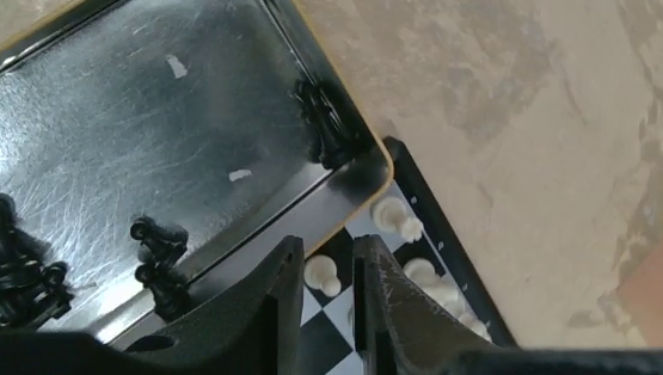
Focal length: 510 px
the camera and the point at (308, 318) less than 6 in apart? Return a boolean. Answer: false
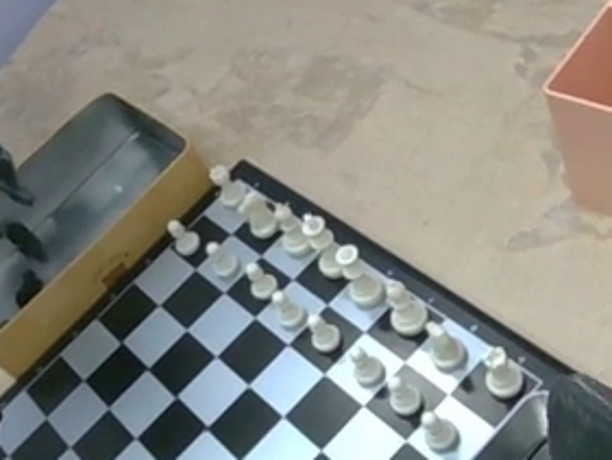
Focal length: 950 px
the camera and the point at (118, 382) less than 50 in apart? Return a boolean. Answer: true
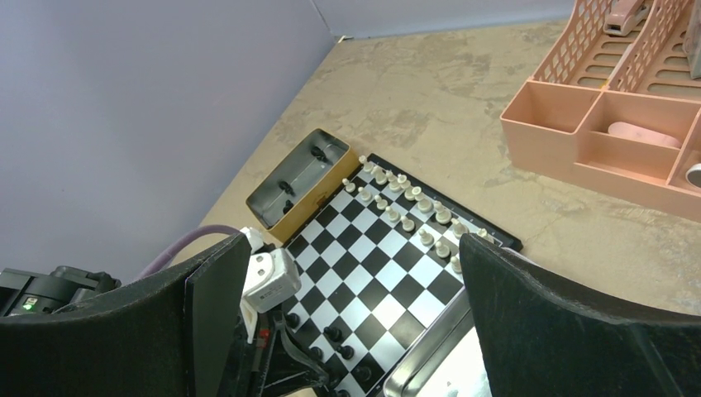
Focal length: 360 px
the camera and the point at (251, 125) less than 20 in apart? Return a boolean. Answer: false
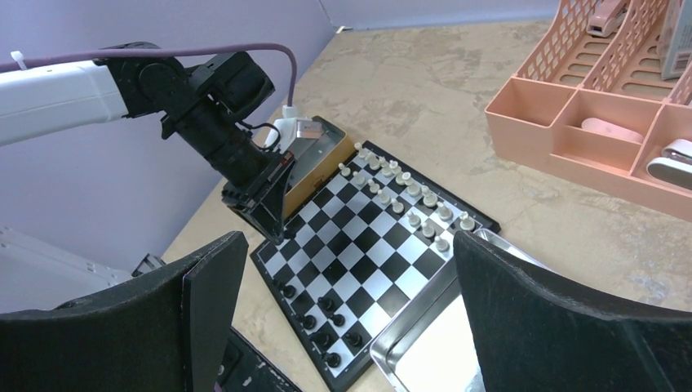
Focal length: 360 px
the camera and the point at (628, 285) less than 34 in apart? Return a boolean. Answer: true
